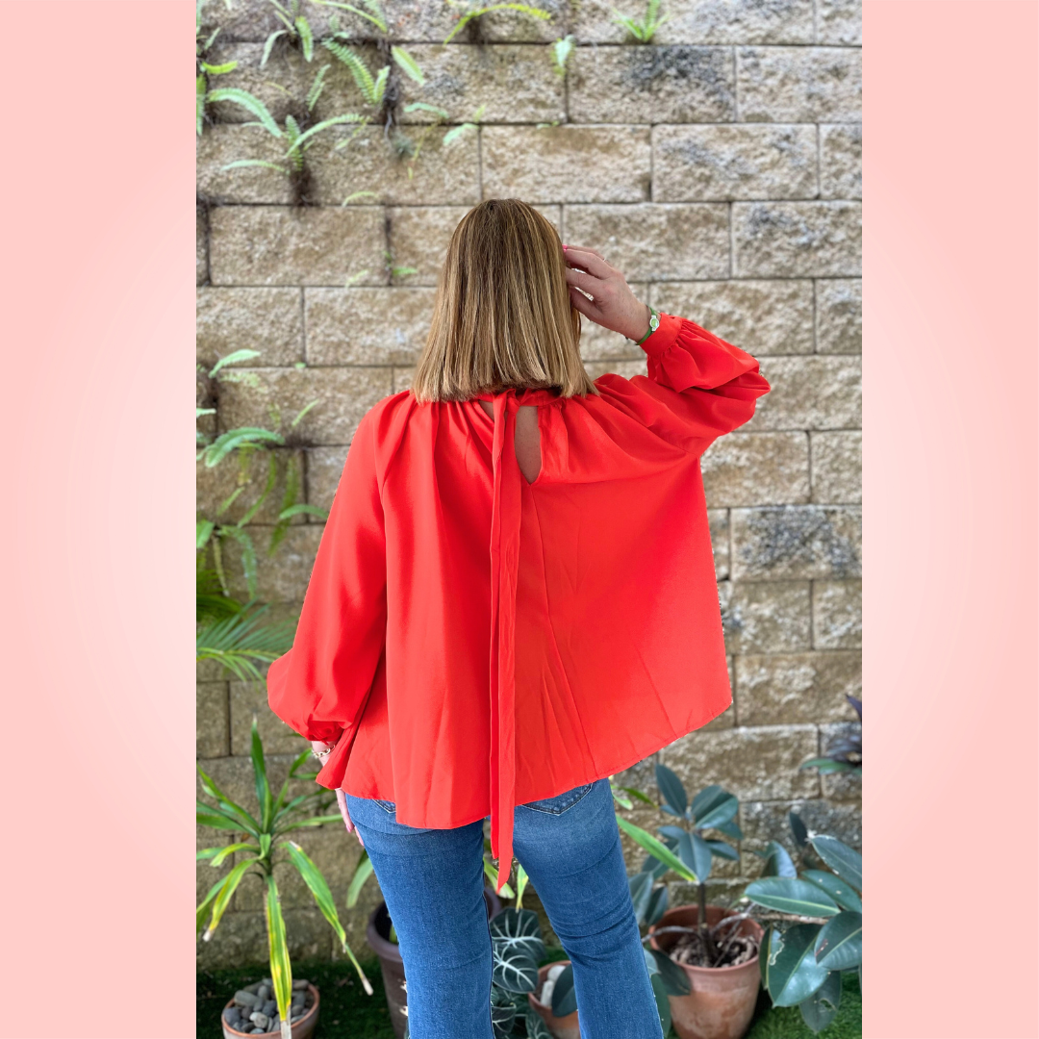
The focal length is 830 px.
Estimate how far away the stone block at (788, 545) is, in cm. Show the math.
Endpoints: (732, 542), (861, 540)
Actual size ≈ 36.7 cm
Size in the image = √((861 - 732)² + (542 - 540)²) = 129 px
Depth = focal length · actual size / size in the image = 830 · 36.7 / 129 = 236.1 cm
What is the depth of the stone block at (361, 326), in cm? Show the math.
Endpoints: (305, 326), (429, 326)
Actual size ≈ 33.8 cm
Size in the image = 429 - 305 = 124 px
Depth = focal length · actual size / size in the image = 830 · 33.8 / 124 = 226.2 cm
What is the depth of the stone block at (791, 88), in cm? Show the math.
Endpoints: (737, 84), (861, 84)
Actual size ≈ 33.6 cm
Size in the image = 861 - 737 = 124 px
Depth = focal length · actual size / size in the image = 830 · 33.6 / 124 = 224.9 cm
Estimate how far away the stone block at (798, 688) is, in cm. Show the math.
Endpoints: (735, 689), (861, 683)
Actual size ≈ 36.3 cm
Size in the image = √((861 - 735)² + (689 - 683)²) = 126 px
Depth = focal length · actual size / size in the image = 830 · 36.3 / 126 = 239.1 cm
